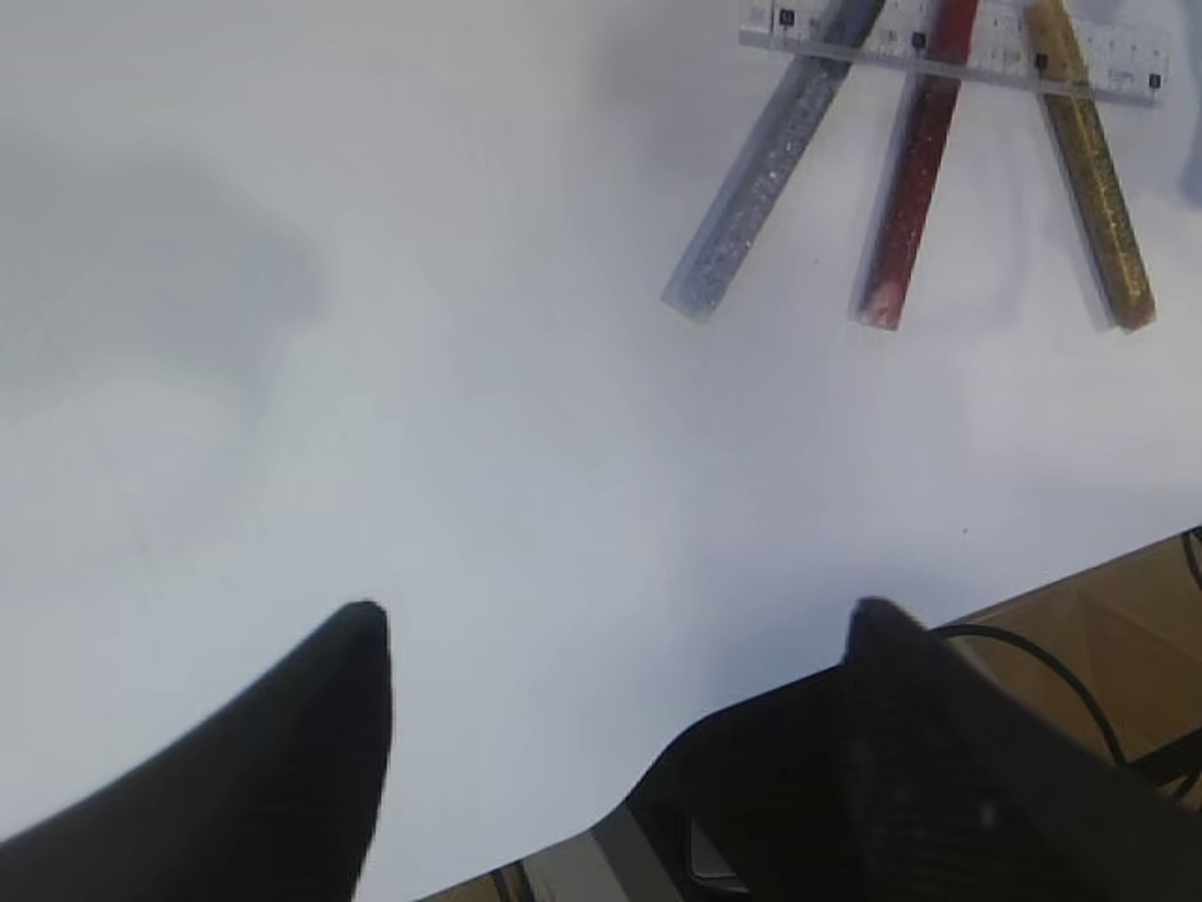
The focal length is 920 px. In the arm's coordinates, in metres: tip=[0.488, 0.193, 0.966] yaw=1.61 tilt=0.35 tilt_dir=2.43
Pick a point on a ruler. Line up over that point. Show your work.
Ruler: pixel (1124, 55)
Where the gripper would land: (469, 451)
Gap right in the image ≈ 0.244 m
Gap up in the image ≈ 0.145 m
Image right, in the arm's axes = (cos(yaw), sin(yaw)) = (cos(1.61), sin(1.61)) = (-0.039, 0.999)
Image up, in the arm's axes = (-sin(yaw), cos(yaw)) = (-0.999, -0.039)
Move = gap right × image right + gap up × image up = 0.244 × (-0.039, 0.999) + 0.145 × (-0.999, -0.039) = (-0.154, 0.238) m
Goal = tip + move = (0.488, 0.193) + (-0.154, 0.238) = (0.334, 0.431) m
Distance to move = √((-0.154)² + 0.238²) = 0.283 m
Already lined up (within 0.02 m)? 0.283 ≥ 0.02, so no
